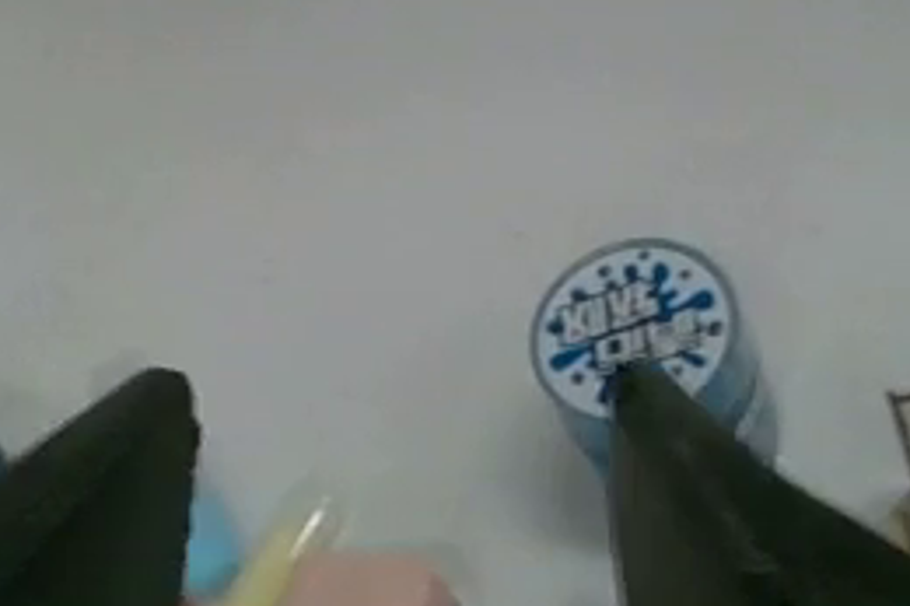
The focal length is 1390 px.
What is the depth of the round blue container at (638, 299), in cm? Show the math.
Real size ≈ 6.4 cm
Edges: (533, 357), (753, 348)
Size in pixels = sqrt((753 - 533)^2 + (357 - 348)^2) = 220 px
Depth = focal length * real size / size in pixels = 1390 * 6.4 / 220 = 40.4 cm
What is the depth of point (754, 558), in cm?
9.0
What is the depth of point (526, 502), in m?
0.466
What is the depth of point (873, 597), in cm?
8.3
